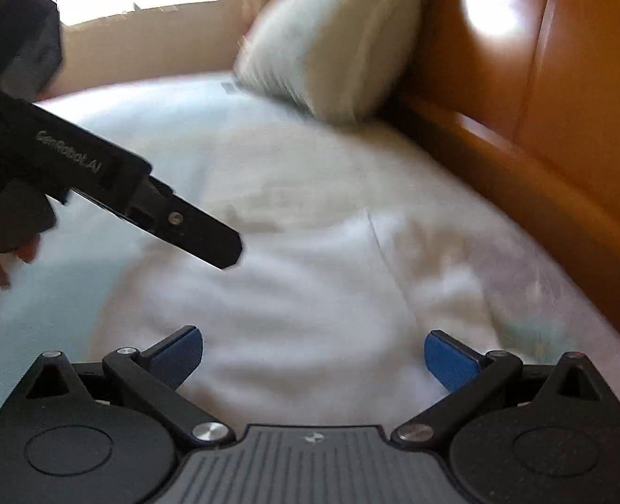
### Which has the lower depth value, the point at (82, 183) or the point at (480, 488)?
point at (480, 488)

### does the point at (552, 330) sit closer to the lens than the point at (548, 77) does
Reply YES or NO.
YES

### Tell me which of the point at (45, 164) and the point at (529, 287) is more distant from the lens.
point at (529, 287)

### Let me know the depth of the point at (260, 65). [inches] Just the number.
30.1

### Between the point at (548, 77) and the point at (552, 330), how far is it (inches)? Just the number.
10.4

### How far do you reckon the point at (260, 65) is from the point at (45, 164) (inches)? Just the number.
31.9

